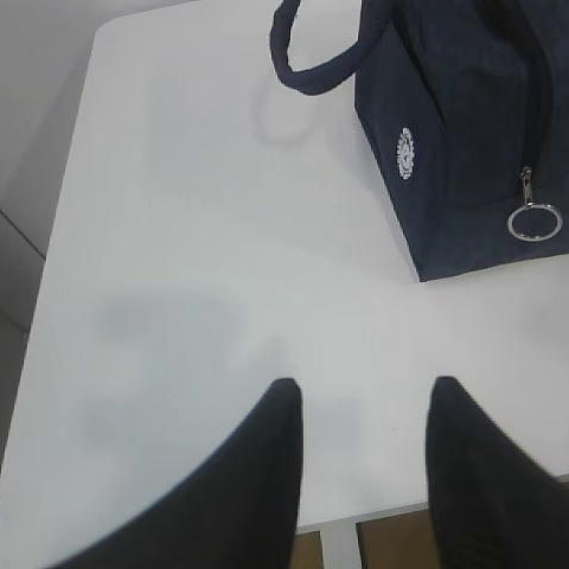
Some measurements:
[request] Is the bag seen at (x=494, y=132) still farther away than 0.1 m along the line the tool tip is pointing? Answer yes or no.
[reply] yes
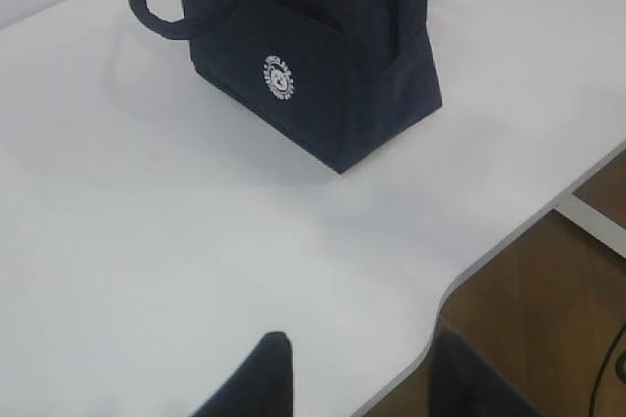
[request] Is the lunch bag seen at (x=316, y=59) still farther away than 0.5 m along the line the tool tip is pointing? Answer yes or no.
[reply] no
